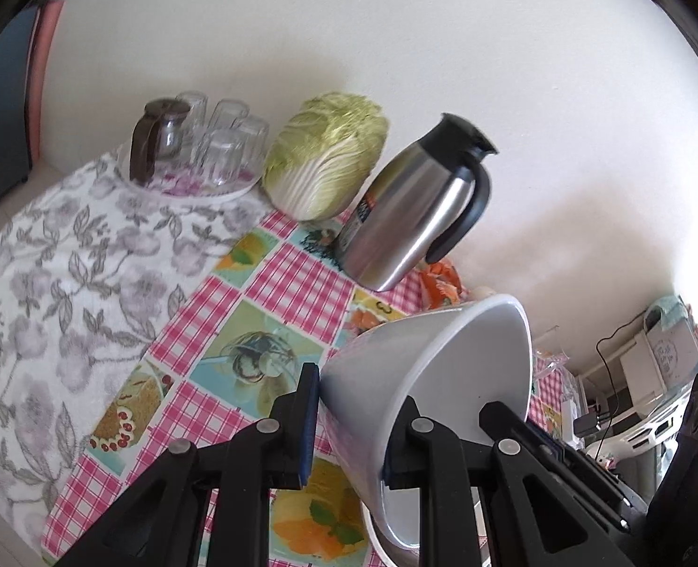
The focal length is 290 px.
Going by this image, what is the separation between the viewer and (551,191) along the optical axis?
447mm

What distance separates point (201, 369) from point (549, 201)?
64.1 centimetres

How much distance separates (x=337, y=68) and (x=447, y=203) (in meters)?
0.322

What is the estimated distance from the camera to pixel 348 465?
0.088 metres

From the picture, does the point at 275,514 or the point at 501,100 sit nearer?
the point at 275,514

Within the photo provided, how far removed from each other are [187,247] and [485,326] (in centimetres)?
34.7

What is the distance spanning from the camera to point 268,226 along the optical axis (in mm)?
425

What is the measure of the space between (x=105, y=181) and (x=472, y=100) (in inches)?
24.40

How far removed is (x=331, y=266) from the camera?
1.445ft

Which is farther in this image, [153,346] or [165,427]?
[153,346]

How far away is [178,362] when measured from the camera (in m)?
0.244

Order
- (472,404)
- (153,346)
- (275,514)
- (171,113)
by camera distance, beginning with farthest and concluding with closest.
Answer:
(171,113)
(153,346)
(275,514)
(472,404)

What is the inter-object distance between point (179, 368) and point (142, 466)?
0.108 m

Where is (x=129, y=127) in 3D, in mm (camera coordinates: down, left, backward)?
(-445, 598, -537)

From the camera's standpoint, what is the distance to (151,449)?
17.9 cm

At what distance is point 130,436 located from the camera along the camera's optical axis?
0.175 m

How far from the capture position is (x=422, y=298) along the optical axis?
0.487 meters

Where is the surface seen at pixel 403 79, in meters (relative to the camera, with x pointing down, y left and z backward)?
(-0.352, -0.095, -0.401)

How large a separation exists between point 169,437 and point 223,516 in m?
0.222

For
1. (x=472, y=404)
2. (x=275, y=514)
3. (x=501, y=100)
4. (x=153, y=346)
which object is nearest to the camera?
(x=472, y=404)

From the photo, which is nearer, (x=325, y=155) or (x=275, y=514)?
(x=275, y=514)

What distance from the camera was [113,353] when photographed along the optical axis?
0.209 meters

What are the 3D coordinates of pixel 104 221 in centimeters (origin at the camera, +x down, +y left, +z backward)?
(-9.0, 32.9, -28.0)
